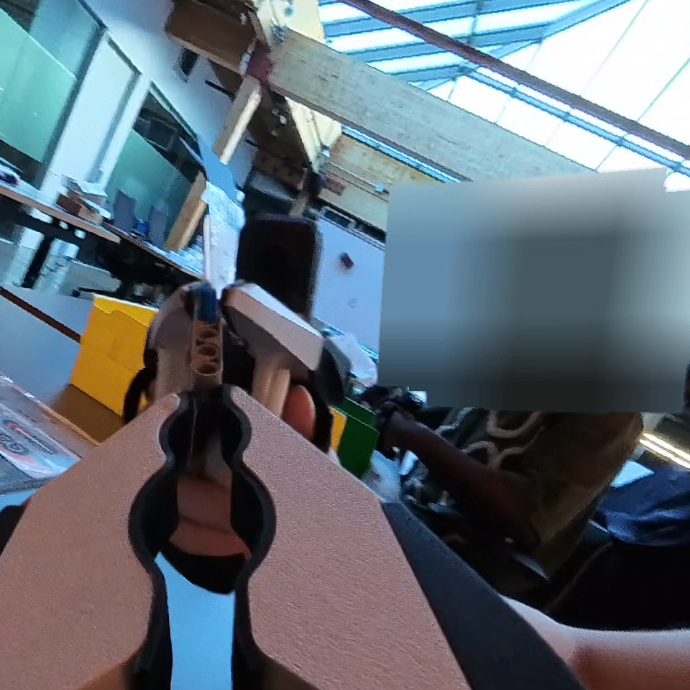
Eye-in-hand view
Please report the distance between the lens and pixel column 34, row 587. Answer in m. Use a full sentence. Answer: Pixel column 34, row 587 sits 0.068 m from the camera.
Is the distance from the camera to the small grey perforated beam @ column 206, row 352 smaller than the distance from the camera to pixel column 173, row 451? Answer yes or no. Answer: No.
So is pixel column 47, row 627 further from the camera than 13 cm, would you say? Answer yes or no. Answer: No.
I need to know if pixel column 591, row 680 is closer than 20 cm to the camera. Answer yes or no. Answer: No.
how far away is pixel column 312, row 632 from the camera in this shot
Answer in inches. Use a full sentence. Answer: Measured from the camera, pixel column 312, row 632 is 2.7 in away.
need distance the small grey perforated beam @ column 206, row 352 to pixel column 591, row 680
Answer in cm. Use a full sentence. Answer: The distance separating the small grey perforated beam @ column 206, row 352 and pixel column 591, row 680 is roughly 40.2 cm.
